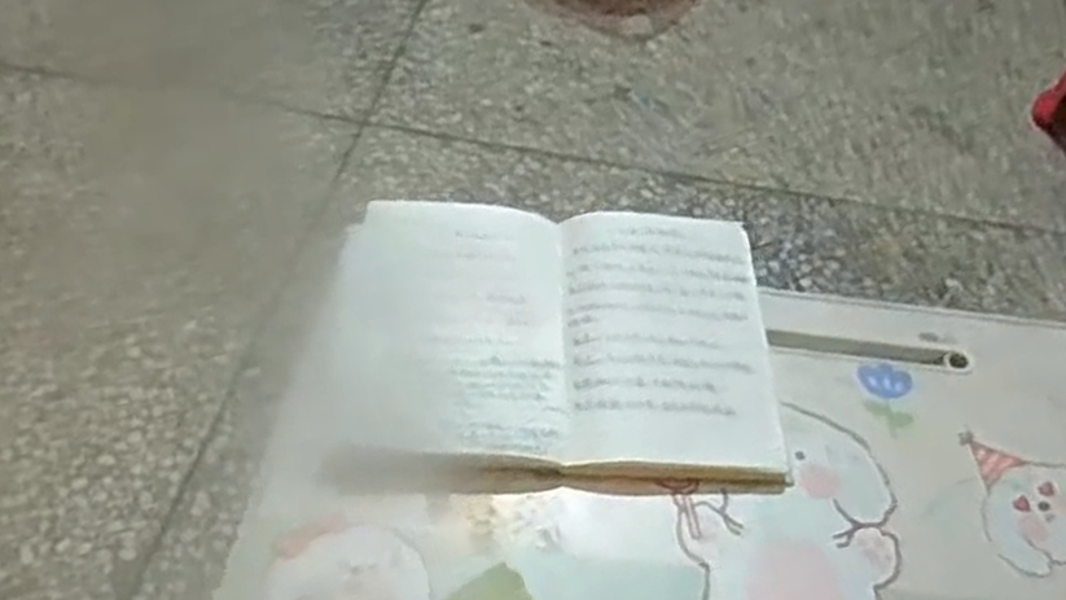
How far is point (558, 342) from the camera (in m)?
0.616
